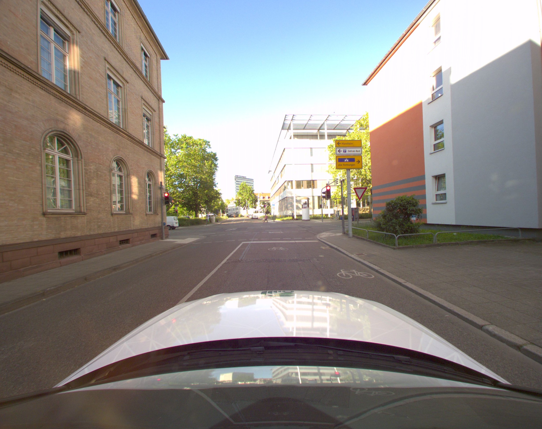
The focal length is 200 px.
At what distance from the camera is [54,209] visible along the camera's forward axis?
6.91 meters

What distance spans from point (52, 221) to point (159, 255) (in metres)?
3.55

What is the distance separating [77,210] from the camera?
775 cm

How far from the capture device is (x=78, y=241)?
7.44 m

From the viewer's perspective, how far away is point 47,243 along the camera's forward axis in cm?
630

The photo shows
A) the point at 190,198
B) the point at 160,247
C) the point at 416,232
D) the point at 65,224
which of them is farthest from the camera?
the point at 190,198

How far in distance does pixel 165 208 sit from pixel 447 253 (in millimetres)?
16054

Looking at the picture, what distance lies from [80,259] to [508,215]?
16.5 meters

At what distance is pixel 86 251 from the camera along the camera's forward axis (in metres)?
7.87

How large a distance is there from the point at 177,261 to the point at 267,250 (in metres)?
3.51

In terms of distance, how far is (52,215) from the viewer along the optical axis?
661 cm

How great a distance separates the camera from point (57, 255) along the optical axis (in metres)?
6.67

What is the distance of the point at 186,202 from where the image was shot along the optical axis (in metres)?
44.0

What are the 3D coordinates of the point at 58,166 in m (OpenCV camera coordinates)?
(-7.63, -1.61, 7.14)

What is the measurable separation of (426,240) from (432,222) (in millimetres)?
4599

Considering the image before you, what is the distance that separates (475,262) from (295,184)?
3870cm

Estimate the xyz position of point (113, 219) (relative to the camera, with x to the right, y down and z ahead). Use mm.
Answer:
(-7560, 273, 9509)

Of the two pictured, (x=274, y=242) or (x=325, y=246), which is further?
(x=274, y=242)

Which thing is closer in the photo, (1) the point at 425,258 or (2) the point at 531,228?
(1) the point at 425,258

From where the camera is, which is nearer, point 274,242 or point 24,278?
point 24,278

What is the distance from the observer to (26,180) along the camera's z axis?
19.4 ft

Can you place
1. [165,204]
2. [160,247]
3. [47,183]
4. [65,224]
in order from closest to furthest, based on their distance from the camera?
[47,183], [65,224], [160,247], [165,204]

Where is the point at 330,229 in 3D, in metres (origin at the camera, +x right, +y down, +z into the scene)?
(4.93, 1.42, 18.07)
